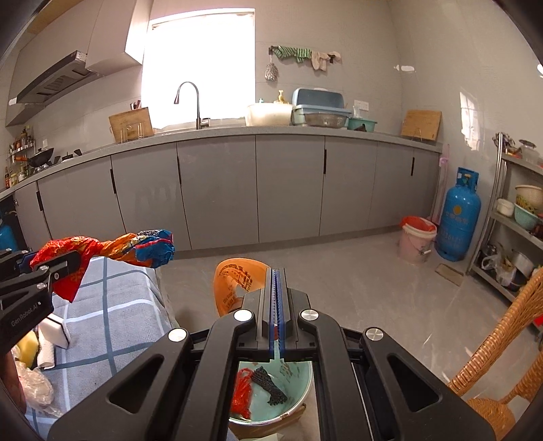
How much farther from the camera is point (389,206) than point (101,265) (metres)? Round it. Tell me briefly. Around 1.1 metres, I think.
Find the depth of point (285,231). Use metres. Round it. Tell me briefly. Somewhere near 1.3 metres.
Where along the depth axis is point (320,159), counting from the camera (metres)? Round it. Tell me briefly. Point (320,159) sits about 1.2 metres away.
